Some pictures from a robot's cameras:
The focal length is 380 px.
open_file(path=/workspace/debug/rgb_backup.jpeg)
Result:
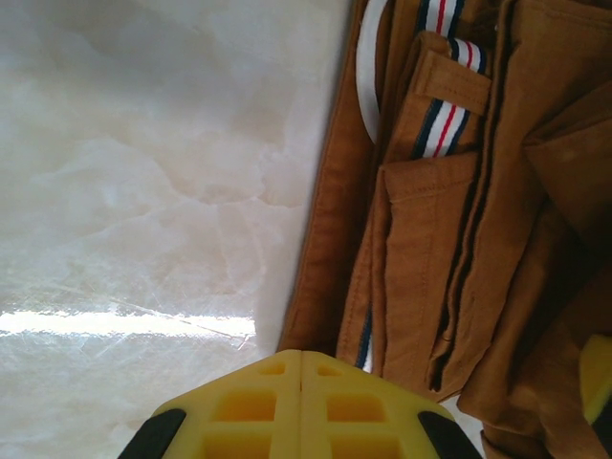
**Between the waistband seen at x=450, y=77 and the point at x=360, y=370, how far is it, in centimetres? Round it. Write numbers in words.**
Eleven centimetres

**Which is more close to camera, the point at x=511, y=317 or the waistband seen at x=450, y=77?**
The waistband seen at x=450, y=77

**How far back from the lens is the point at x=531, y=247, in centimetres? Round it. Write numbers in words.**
Nineteen centimetres

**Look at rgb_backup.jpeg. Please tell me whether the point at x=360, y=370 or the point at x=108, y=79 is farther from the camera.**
The point at x=108, y=79

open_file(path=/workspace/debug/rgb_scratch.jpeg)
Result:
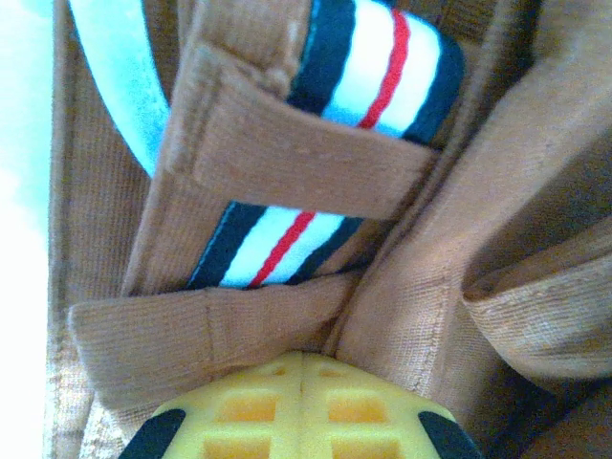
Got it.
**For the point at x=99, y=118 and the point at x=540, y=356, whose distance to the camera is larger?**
The point at x=540, y=356

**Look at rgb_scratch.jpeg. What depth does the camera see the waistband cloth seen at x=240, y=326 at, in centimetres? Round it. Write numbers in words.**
Seven centimetres

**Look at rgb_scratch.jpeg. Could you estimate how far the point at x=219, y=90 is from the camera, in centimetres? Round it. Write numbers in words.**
Five centimetres

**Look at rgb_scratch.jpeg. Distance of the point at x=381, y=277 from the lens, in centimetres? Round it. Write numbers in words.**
Eight centimetres

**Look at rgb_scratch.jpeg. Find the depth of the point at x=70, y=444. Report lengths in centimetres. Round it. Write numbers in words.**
Nine centimetres

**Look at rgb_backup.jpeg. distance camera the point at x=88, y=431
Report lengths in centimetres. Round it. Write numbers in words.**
Sixteen centimetres

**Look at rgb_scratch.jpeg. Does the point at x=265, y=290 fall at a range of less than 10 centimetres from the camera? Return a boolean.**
True

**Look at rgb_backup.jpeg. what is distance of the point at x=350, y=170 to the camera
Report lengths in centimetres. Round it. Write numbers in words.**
Sixteen centimetres

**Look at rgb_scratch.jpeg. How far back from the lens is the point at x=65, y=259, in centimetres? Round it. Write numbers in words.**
Seven centimetres

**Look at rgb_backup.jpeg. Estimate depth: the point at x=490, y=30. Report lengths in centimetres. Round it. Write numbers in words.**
Fourteen centimetres

